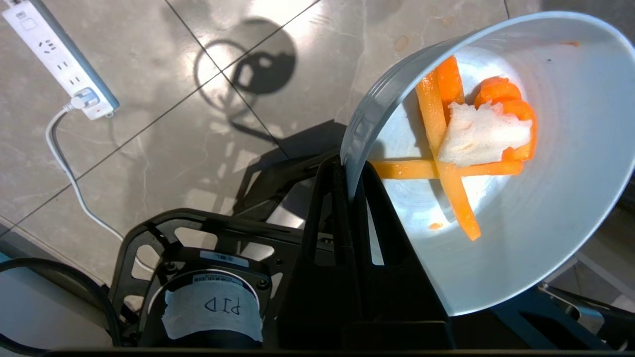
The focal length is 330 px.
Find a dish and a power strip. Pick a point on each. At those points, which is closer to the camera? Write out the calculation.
Dish: pixel (546, 223), depth ≈ 13.8 cm
Power strip: pixel (59, 59), depth ≈ 58.7 cm
Comparison: 13.8 < 58.7
Closer: dish
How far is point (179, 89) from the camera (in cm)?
67.4
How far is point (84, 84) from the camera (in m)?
0.611
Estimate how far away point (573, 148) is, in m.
0.129
